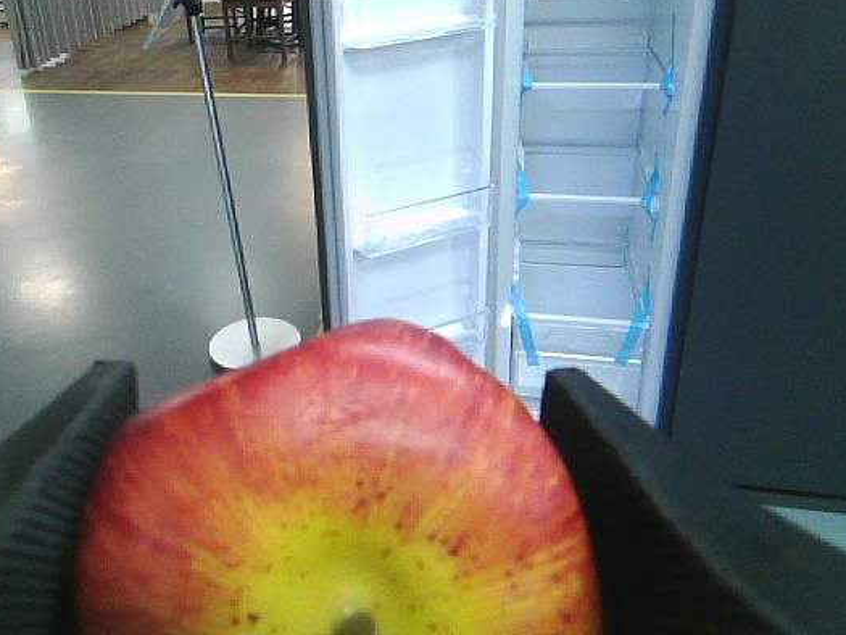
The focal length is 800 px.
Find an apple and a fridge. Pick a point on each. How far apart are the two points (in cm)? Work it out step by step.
Apple: pixel (350, 485), depth ≈ 8.7 cm
Fridge: pixel (511, 15), depth ≈ 144.0 cm
Difference across the image ≈ 50.3 cm
Depth difference = 144.0 − 8.7 = 135.3 cm
Straight-line distance = √(difference across the image² + depth difference²) = √(50.3² + 135.3²) = 144.3 cm
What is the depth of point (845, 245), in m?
1.463
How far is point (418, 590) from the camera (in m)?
0.085
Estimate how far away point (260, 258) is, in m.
2.951
